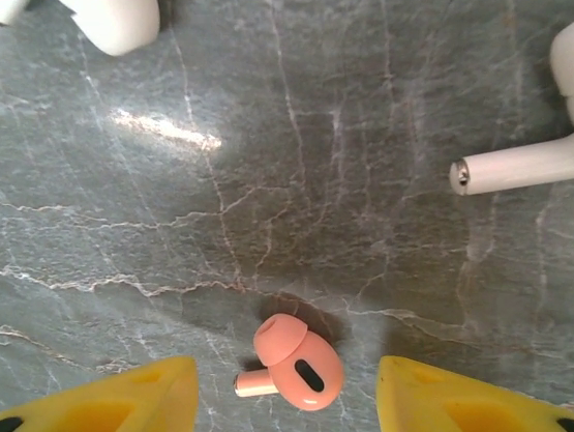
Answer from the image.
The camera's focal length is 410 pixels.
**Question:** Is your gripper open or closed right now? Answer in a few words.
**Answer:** It's open.

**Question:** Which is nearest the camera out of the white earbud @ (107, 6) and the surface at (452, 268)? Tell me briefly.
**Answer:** The white earbud @ (107, 6) is in front.

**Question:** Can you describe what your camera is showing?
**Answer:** Several earbuds, one of them orange-pink and the others white, lie on a dark grey veined surface, with two yellow gripper fingers at the bottom of the view.

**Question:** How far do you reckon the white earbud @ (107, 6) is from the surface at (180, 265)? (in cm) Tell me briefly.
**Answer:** About 5.5cm apart.

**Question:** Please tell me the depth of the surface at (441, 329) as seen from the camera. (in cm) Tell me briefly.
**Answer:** Depth: 8.7cm.

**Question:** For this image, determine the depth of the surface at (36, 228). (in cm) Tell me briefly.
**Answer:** About 9.8cm from the camera.

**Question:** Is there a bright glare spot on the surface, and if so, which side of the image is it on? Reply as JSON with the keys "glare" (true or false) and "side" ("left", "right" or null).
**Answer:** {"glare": true, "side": "left"}

